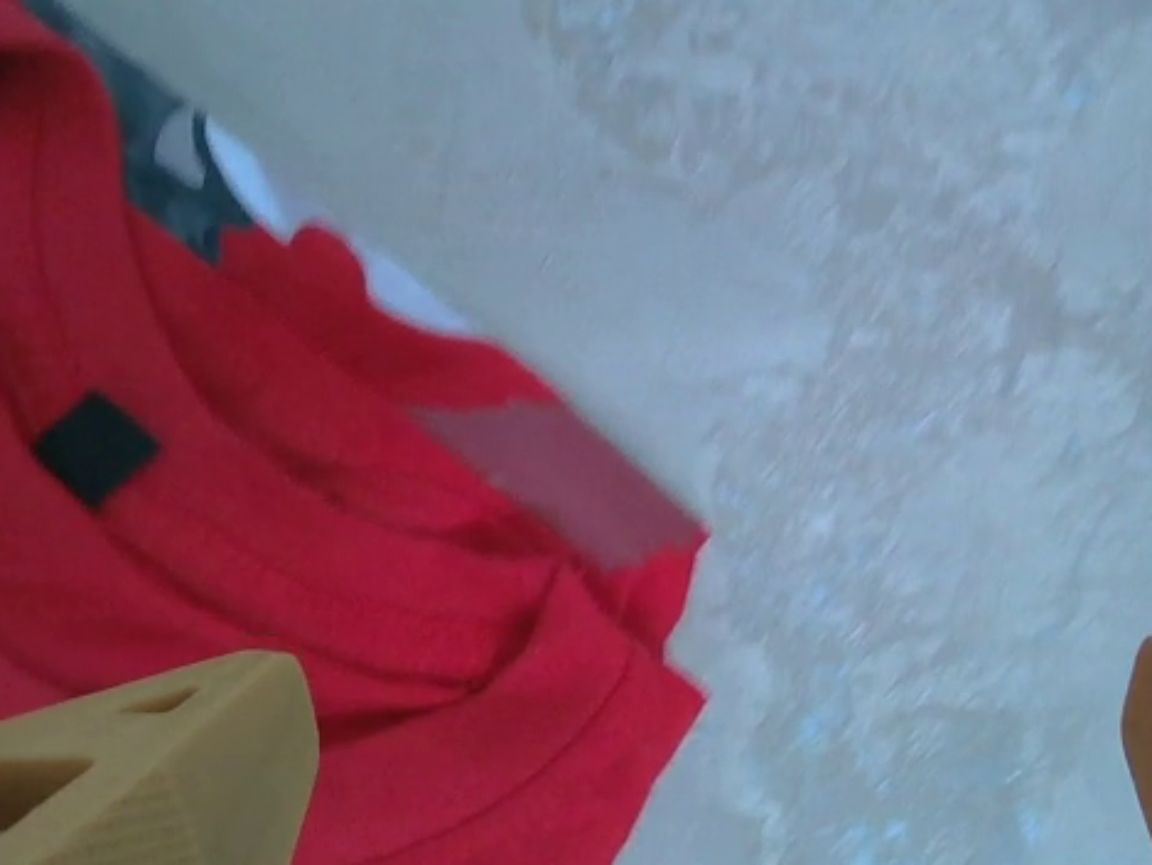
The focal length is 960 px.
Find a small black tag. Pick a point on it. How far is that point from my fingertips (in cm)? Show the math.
Where the fingertips would meet: pixel (710, 684), depth ≈ 9.4 cm
Small black tag: pixel (99, 446), depth ≈ 16.4 cm
Forward = object depth - fingertip depth = 16.4 - 9.4 = 7.0 cm
Right of the fingertips ≈ -10.5 cm
Down from the fingertips ≈ -1.5 cm
Straight-line distance = √(forward² + right² + down²) = √(7.0² + (-10.5)² + (-1.5)²) = 12.7 cm
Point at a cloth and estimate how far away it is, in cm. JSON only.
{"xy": [345, 507], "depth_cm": 17.9}
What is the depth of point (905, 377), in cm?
26.1
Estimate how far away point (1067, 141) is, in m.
0.303
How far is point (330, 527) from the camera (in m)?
0.174
